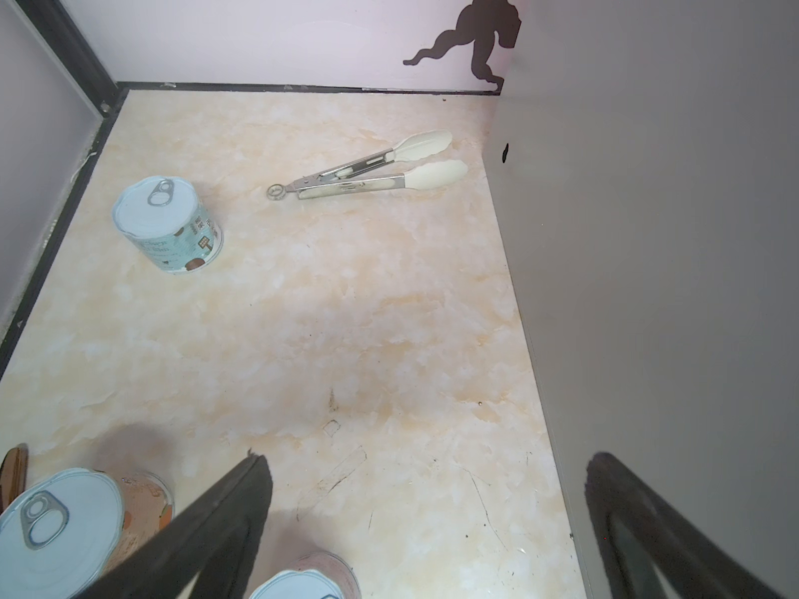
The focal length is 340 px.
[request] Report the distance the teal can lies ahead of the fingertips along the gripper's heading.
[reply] 0.260 m
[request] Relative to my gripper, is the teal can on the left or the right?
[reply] left
